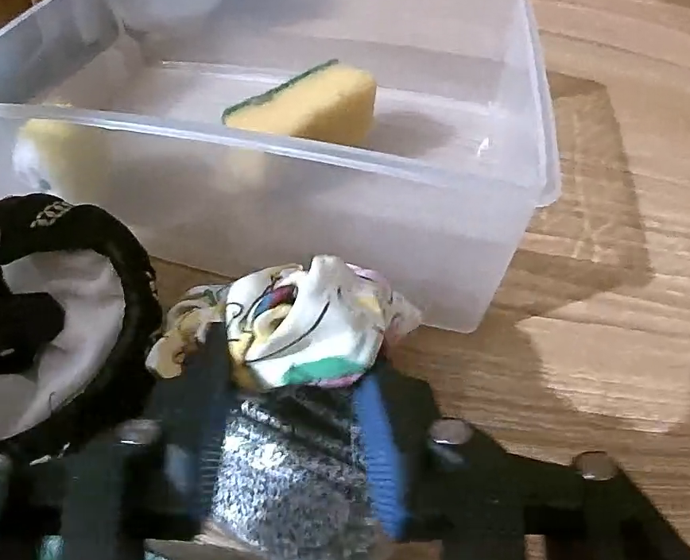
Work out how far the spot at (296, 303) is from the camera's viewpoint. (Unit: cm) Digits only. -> 10.5
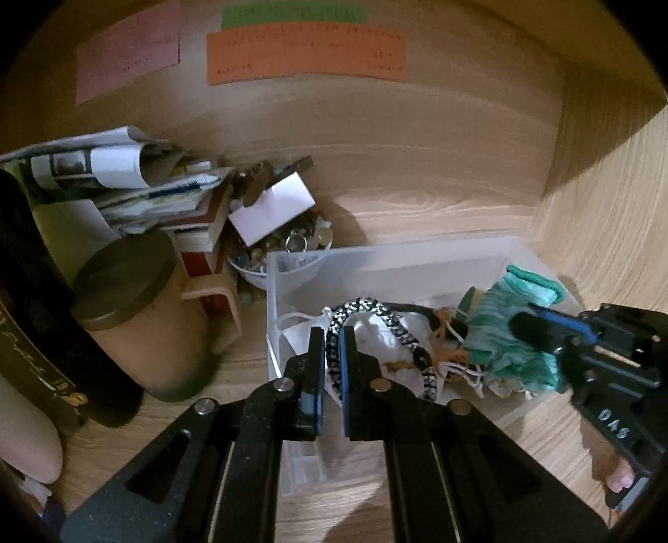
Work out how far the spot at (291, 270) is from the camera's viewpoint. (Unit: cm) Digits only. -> 20.2
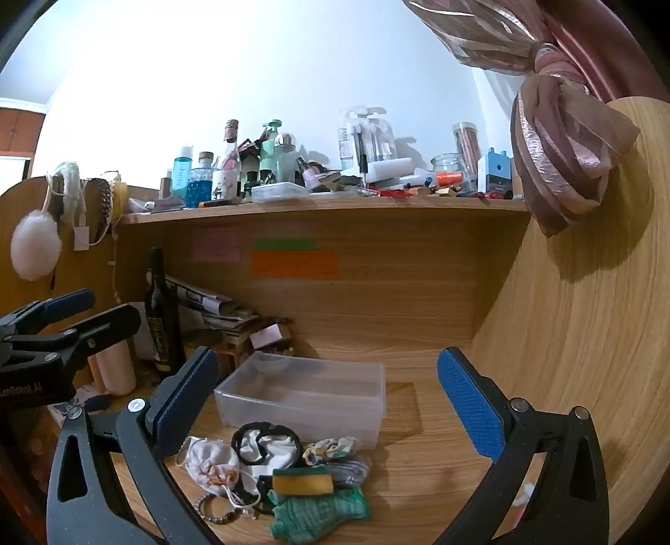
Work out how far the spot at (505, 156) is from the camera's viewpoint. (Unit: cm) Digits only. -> 32.4
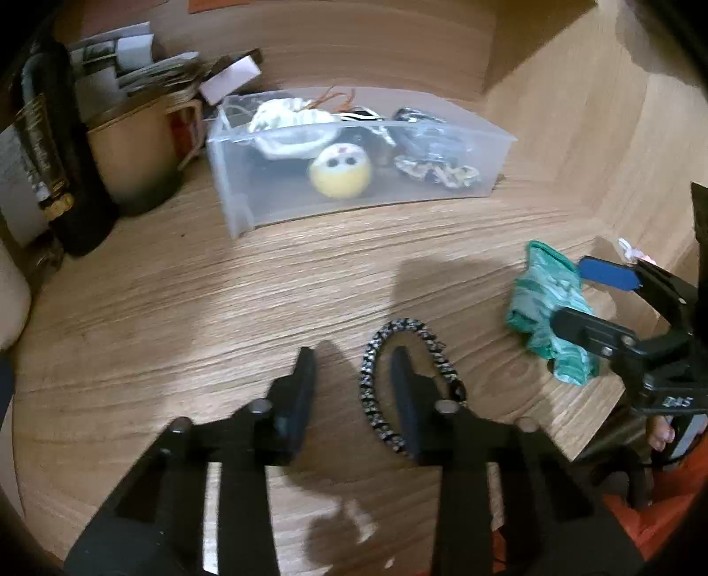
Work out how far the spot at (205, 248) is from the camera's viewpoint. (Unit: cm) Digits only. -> 17.5
